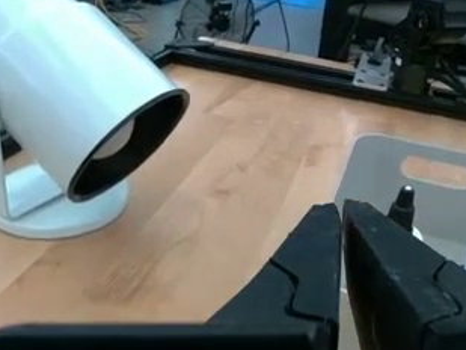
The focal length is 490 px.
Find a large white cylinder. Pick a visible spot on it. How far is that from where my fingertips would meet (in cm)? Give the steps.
Where the fingertips would meet: pixel (335, 214), depth ≈ 11.0 cm
Large white cylinder: pixel (91, 103), depth ≈ 30.7 cm
Forward = object depth − fingertip depth = 30.7 − 11.0 = 19.7 cm
Right of the fingertips ≈ -13.6 cm
Down from the fingertips ≈ -3.6 cm
Distance = √(forward² + right² + down²) = √(19.7² + (-13.6)² + (-3.6)²) = 24.2 cm
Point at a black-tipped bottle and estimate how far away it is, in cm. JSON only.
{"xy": [401, 207], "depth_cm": 23.8}
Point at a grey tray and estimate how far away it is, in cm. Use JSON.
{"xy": [456, 216], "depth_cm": 41.0}
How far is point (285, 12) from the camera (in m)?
3.538
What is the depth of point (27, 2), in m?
0.323
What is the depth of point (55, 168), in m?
0.316
